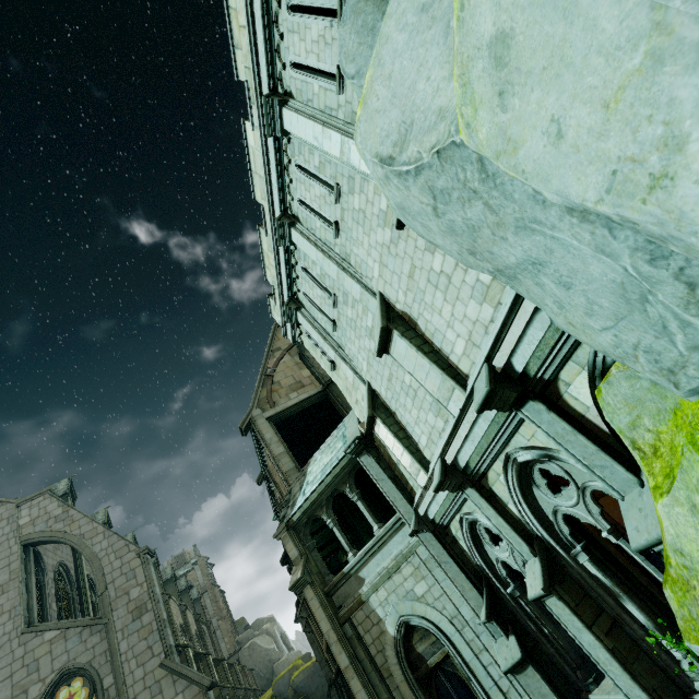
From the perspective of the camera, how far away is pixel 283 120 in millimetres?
9055

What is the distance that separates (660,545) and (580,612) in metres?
2.98

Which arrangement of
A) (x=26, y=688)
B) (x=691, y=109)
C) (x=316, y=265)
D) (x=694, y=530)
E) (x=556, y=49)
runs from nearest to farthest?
(x=691, y=109), (x=556, y=49), (x=694, y=530), (x=316, y=265), (x=26, y=688)

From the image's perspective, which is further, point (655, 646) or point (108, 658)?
point (108, 658)

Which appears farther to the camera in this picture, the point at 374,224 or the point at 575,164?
the point at 374,224

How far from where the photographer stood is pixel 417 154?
3.39 m

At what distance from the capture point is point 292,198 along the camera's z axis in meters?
10.7

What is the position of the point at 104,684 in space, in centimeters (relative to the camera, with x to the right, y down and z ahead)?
(-981, 1339, 1398)

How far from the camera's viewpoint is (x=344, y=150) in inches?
294

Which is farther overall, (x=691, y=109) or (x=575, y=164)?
(x=575, y=164)

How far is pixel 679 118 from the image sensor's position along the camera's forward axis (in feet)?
3.51

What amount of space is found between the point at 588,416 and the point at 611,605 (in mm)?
3857

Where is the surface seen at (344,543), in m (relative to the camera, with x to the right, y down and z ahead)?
(-0.17, 6.74, 12.15)

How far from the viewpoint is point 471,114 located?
2.05 meters

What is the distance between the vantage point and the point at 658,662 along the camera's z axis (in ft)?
18.6

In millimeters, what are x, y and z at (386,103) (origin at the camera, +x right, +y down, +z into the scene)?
(387, -2603, 3693)

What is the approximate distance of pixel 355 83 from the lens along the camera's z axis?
514 cm

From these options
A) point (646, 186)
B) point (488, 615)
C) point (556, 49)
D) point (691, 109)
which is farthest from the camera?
point (488, 615)

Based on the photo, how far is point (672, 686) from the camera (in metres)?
5.56

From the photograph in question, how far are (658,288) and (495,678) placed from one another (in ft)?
35.1

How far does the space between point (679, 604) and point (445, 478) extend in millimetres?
4577

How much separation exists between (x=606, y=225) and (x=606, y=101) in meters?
1.62

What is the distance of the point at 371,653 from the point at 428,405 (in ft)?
26.8
